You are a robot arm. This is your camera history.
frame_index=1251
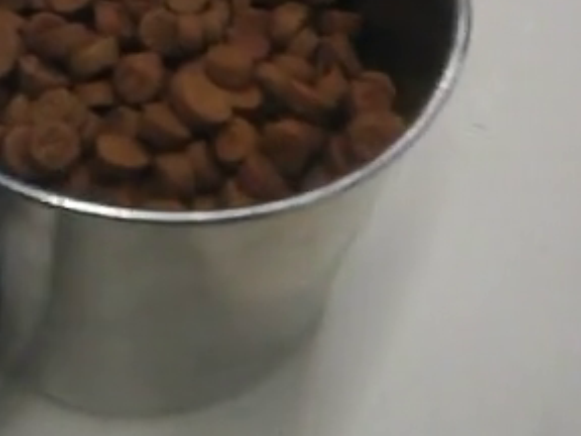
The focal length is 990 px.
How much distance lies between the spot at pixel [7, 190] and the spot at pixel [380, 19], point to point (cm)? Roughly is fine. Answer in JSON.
{"estimate_cm": 7}
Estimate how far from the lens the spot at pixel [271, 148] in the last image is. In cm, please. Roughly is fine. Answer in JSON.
{"estimate_cm": 14}
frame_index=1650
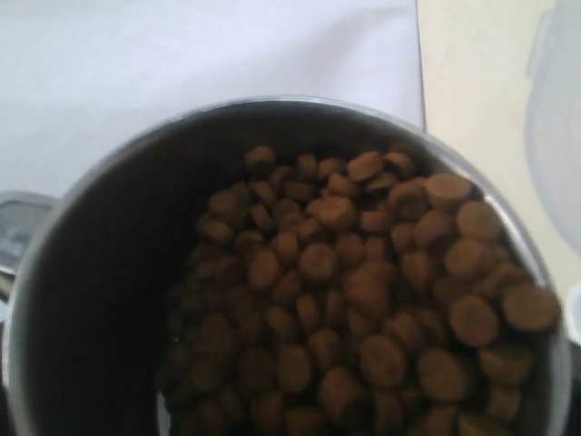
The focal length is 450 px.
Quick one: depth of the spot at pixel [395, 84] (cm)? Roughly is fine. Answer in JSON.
{"estimate_cm": 42}
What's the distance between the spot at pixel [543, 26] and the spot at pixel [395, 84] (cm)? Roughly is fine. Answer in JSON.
{"estimate_cm": 14}
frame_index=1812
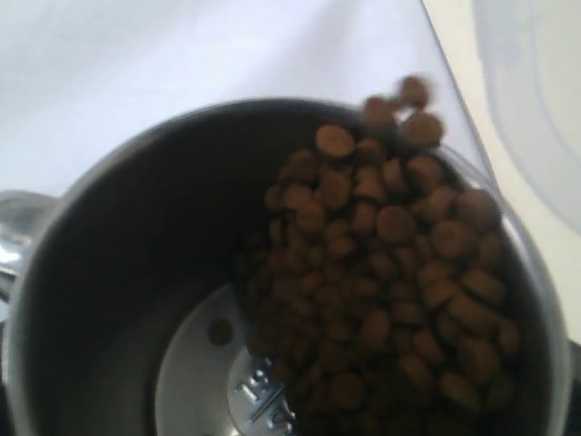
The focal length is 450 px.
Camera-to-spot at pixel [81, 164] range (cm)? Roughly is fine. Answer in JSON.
{"estimate_cm": 36}
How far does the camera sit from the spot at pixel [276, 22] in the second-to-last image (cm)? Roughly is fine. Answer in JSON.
{"estimate_cm": 38}
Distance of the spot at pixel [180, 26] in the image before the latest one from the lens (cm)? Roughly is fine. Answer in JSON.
{"estimate_cm": 36}
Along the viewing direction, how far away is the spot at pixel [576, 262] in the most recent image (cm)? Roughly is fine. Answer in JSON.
{"estimate_cm": 39}
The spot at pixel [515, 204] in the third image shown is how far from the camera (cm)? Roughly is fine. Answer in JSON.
{"estimate_cm": 44}
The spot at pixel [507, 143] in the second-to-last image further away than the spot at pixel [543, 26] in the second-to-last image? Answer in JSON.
{"estimate": true}
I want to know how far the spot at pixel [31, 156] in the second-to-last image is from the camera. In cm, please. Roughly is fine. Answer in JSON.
{"estimate_cm": 34}
